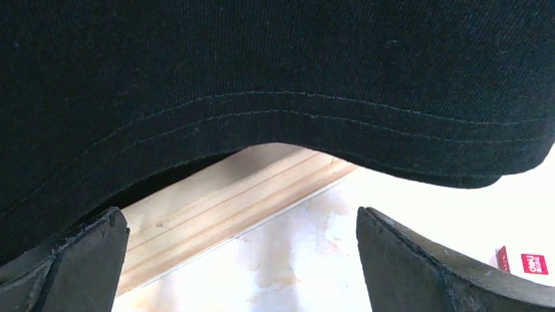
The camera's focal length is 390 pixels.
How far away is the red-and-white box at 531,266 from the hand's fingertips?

The red-and-white box at 531,266 lies roughly 0.150 metres from the fingertips.

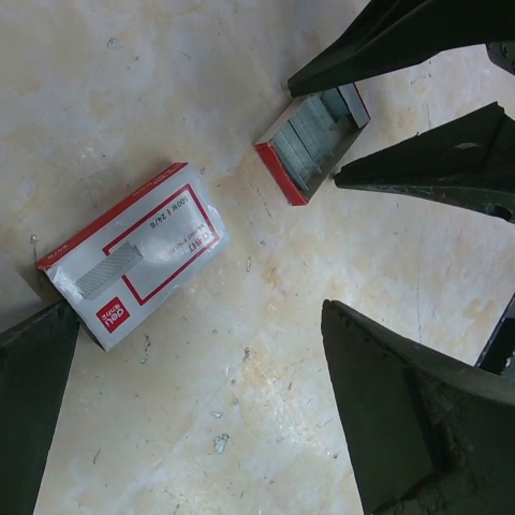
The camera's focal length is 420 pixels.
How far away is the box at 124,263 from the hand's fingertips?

The box at 124,263 lies roughly 0.032 metres from the fingertips.

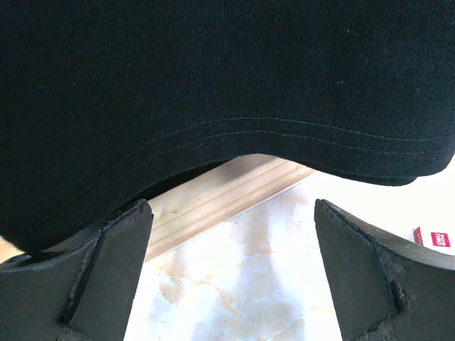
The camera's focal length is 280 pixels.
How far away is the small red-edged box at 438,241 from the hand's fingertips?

The small red-edged box at 438,241 lies roughly 0.149 metres from the fingertips.

